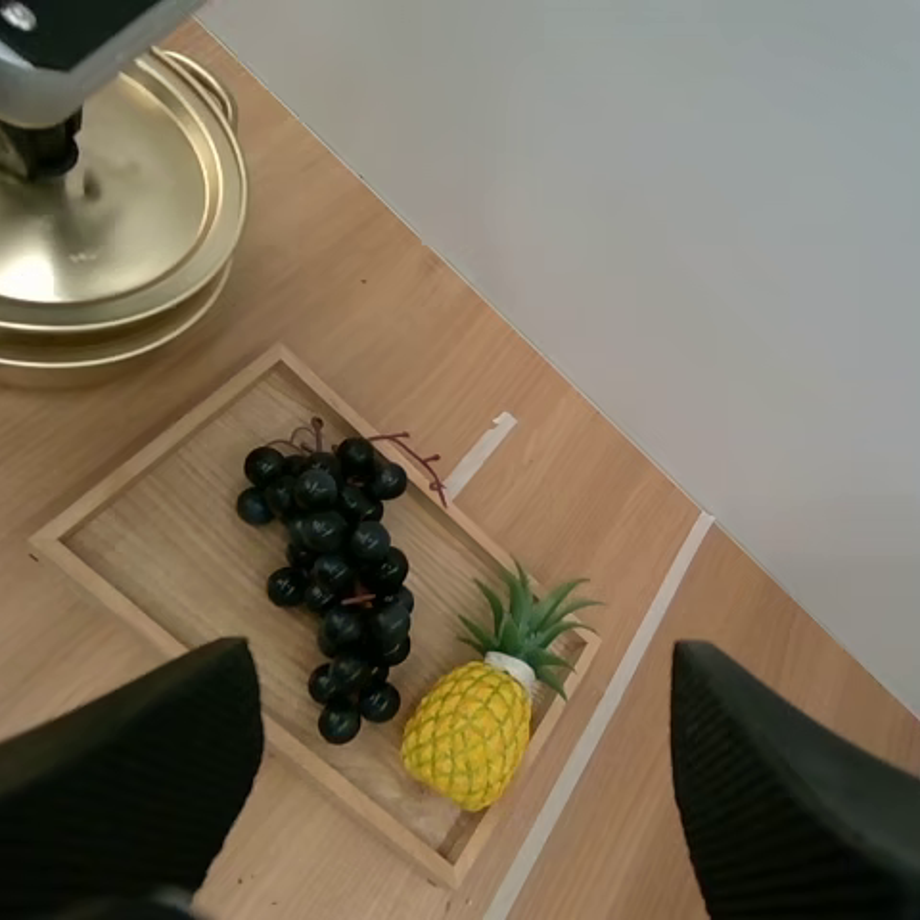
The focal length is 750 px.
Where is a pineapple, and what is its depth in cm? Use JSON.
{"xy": [464, 736], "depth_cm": 35.5}
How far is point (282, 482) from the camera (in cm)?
37.4
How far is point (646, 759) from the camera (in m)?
0.472
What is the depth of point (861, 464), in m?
0.461
